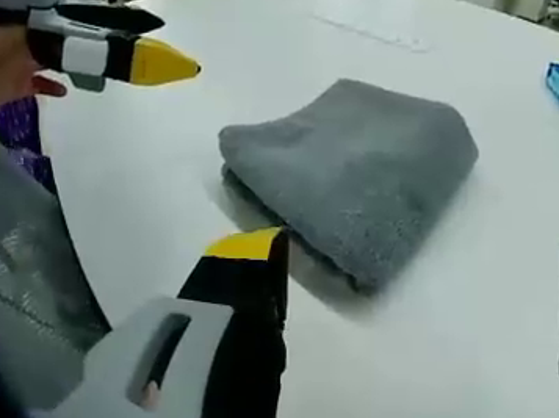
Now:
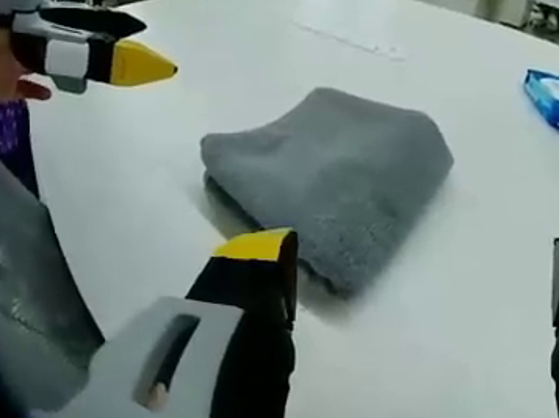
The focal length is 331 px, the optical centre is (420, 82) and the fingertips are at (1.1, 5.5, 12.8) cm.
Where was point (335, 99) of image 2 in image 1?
[360, 91]
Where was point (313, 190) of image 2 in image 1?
[338, 183]
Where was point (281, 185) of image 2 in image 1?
[304, 178]
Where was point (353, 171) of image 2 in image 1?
[379, 164]
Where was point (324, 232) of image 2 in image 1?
[351, 227]
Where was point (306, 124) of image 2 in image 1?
[330, 116]
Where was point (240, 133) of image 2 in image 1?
[262, 124]
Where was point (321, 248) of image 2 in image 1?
[347, 243]
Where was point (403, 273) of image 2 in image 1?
[428, 267]
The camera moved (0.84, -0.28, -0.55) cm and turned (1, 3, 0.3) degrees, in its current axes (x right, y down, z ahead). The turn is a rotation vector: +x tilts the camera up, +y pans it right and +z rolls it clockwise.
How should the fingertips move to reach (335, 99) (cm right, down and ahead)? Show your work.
Match in image 1: (360, 91)
Lens distortion: small
With the camera's turn undone = (360, 91) rotated by (-1, -3, -0.3) degrees = (342, 97)
Shift in x = 342 − 335 = 7 px, too small to triangulate
Estimated depth ≈ 33.7 cm
Right of the camera ≈ -8.8 cm
Down from the camera ≈ 1.8 cm
Offset = (right, down, depth) − fingertips = (-8.8, 1.8, 33.7) − (1.1, 5.5, 12.8) = (-9.9, -3.7, 20.9) cm
If I closed now, would that point be between the fingertips? no
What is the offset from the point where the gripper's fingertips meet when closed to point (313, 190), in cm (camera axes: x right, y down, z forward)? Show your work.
Match in image 1: (338, 183)
Lens distortion: too large to triangulate
Estimated depth ≈ 22.1 cm
Right of the camera ≈ -7.7 cm
Down from the camera ≈ 7.8 cm
Offset = (right, down, depth) − fingertips = (-7.7, 7.8, 22.1) − (1.1, 5.5, 12.8) = (-8.8, 2.3, 9.3) cm
If I closed now, would that point be between the fingertips? no
